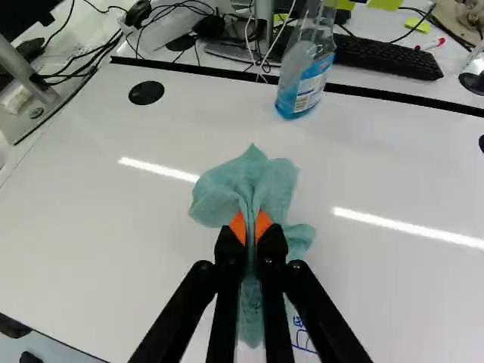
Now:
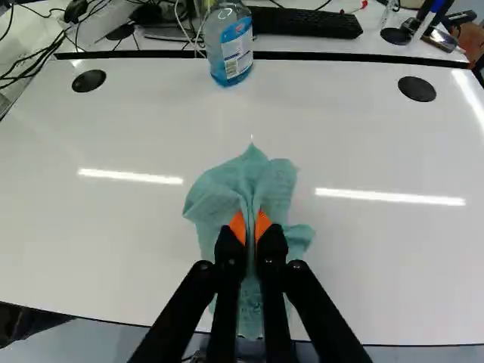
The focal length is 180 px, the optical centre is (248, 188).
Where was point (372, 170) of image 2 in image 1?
[452, 246]
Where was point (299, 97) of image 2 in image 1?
[370, 142]
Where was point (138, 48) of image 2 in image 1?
[198, 63]
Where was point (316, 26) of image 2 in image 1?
[392, 62]
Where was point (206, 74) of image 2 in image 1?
[269, 103]
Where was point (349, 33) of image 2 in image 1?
[428, 75]
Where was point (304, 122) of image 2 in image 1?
[375, 174]
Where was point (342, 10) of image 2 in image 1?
[417, 47]
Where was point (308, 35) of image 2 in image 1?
[380, 70]
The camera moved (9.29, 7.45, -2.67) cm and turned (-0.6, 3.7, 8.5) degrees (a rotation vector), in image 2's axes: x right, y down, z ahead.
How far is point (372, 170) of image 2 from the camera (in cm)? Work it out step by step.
In image 1: (452, 246)
Lens distortion: too large to triangulate
Depth by eye ≈ 32.3 cm
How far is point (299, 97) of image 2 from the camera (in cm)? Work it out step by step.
In image 1: (370, 142)
Lens distortion: small
Corrected for the turn = (370, 142) rotated by (0.6, -3.7, -8.5) degrees = (346, 126)
Disparity in x = 346 - 299 = 47 px
Pixels from centre = 346 - 248 = 98 px
Depth = (focal length * move right - pixels from centre * move ahead) / disparity = (180 * 9.29 - 98 * (-2.67)) / 47 = (1672.2 - (-261.66)) / 47 = 1933.86 / 47 = 41.1 cm
